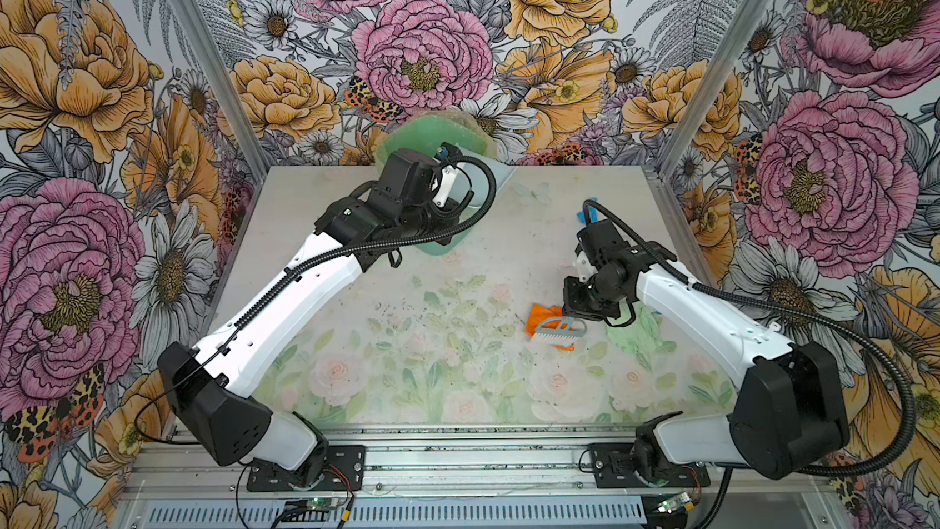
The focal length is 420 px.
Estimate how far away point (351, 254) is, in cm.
47.6
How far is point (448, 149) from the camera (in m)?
0.622
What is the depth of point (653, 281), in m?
0.573
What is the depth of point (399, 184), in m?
0.531
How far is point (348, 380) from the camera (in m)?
0.851
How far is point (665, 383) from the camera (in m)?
0.862
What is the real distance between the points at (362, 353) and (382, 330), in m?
0.063
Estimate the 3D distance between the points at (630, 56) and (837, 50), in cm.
37.7
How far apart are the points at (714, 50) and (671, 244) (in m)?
0.476
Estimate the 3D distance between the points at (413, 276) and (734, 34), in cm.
91.1
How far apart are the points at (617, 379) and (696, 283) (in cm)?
41.1
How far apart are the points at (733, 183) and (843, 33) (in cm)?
37.0
